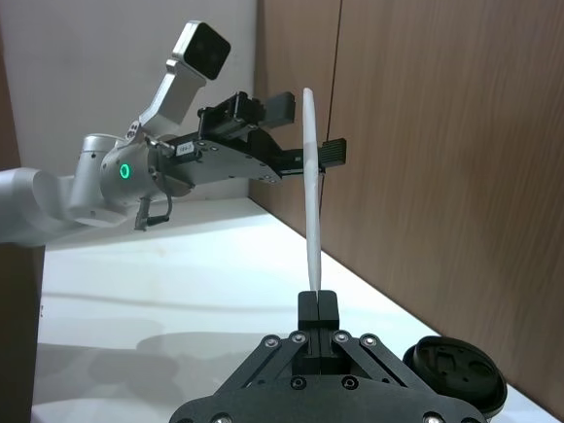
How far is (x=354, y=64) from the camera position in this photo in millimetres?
659

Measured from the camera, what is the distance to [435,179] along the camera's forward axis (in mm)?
536

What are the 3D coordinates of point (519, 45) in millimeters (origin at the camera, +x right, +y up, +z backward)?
(264, 185, -413)

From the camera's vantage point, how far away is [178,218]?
95.1 centimetres

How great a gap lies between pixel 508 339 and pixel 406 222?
0.691 feet

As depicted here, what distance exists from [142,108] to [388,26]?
1.991 feet

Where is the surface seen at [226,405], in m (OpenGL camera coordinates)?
(-0.016, -0.054, -0.106)

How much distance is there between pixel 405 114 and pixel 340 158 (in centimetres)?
34.0

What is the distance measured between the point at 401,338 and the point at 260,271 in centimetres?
27.8

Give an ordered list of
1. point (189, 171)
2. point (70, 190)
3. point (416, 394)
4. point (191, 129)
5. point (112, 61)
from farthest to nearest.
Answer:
1. point (191, 129)
2. point (112, 61)
3. point (70, 190)
4. point (189, 171)
5. point (416, 394)

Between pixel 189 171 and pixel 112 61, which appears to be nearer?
pixel 189 171

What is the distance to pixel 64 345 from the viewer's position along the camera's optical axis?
507mm

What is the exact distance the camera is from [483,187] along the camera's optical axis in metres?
0.471

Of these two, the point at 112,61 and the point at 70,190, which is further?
the point at 112,61

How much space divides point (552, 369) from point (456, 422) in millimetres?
437

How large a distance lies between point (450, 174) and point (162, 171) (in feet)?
1.250

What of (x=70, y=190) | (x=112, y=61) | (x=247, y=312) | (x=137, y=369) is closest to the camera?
(x=70, y=190)

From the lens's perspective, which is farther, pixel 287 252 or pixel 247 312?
pixel 287 252

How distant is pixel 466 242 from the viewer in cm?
50.3

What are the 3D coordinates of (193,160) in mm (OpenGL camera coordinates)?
(-67, 39, -295)

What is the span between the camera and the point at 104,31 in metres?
0.828

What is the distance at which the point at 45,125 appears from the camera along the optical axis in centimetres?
84.9

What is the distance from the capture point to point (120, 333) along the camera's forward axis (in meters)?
0.534
